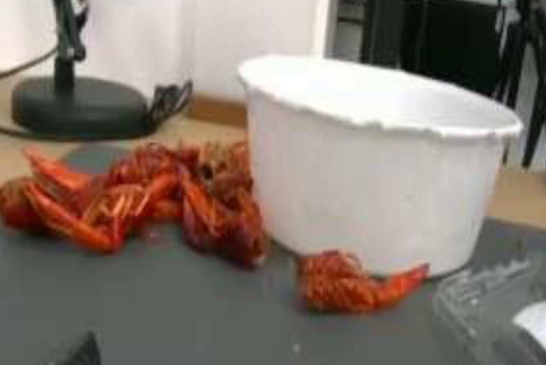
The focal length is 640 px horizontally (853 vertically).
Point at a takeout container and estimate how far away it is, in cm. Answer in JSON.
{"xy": [374, 161], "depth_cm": 42.2}
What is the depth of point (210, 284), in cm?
41.9
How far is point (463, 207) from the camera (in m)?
0.457
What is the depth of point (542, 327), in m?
0.367
